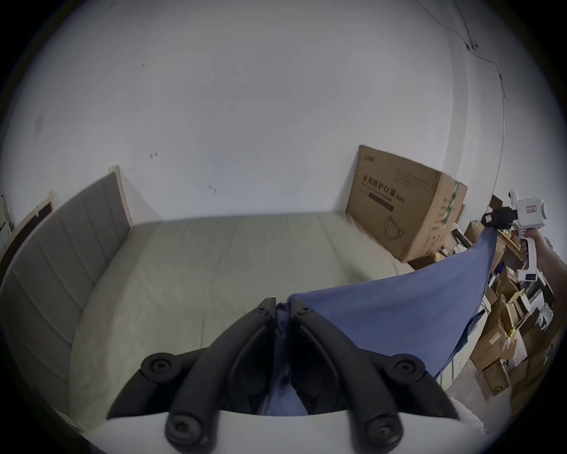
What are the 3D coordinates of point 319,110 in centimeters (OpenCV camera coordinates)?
(20.7, -67.7, 79.9)

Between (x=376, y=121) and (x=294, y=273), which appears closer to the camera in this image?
(x=294, y=273)

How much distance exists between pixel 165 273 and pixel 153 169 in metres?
0.59

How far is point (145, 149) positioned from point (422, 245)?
1.59 metres

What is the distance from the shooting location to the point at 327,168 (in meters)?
1.01

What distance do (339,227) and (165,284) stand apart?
0.93 meters

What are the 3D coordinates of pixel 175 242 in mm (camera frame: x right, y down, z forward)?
(-526, 71, 708)

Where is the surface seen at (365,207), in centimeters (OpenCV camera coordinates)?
(53.6, -13.5, 100.9)

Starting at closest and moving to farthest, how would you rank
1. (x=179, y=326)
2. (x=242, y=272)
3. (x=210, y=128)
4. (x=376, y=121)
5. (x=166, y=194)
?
1. (x=179, y=326)
2. (x=242, y=272)
3. (x=210, y=128)
4. (x=166, y=194)
5. (x=376, y=121)

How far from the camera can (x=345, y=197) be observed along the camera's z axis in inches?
46.17

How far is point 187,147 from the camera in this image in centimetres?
72.2

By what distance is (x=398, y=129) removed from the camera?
970 millimetres

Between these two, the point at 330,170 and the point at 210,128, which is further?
the point at 330,170

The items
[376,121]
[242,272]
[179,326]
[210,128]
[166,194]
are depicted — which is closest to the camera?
[179,326]

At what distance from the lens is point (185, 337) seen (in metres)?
0.35

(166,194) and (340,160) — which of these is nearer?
(166,194)

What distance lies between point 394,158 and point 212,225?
3.489ft

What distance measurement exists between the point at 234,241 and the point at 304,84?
0.92m

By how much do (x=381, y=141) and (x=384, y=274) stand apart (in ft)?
3.15

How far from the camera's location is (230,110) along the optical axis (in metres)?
0.69

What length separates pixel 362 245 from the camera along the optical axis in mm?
835

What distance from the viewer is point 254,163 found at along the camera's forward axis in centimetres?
87.9

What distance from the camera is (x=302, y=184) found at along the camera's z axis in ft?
3.38
